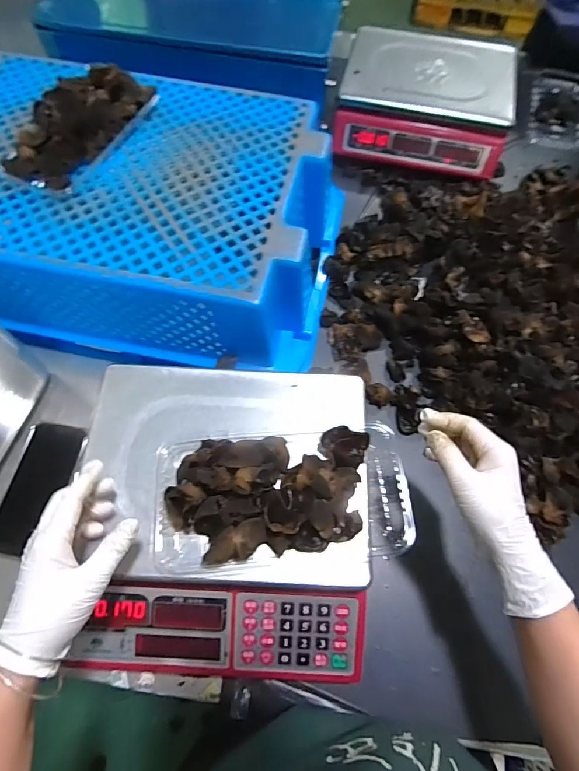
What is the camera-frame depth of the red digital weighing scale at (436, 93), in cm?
75.4
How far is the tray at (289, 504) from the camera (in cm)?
38.8
